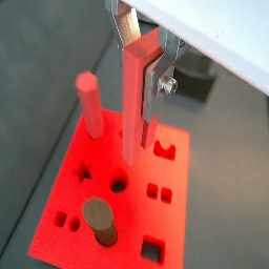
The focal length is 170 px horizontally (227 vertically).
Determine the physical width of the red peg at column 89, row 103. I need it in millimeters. about 31 millimeters
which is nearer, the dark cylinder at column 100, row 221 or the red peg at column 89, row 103 the dark cylinder
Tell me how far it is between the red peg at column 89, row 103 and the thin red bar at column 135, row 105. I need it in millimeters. about 155 millimeters
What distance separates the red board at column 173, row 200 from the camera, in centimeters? about 28.3 centimeters
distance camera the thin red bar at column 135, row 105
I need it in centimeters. about 12.9 centimeters
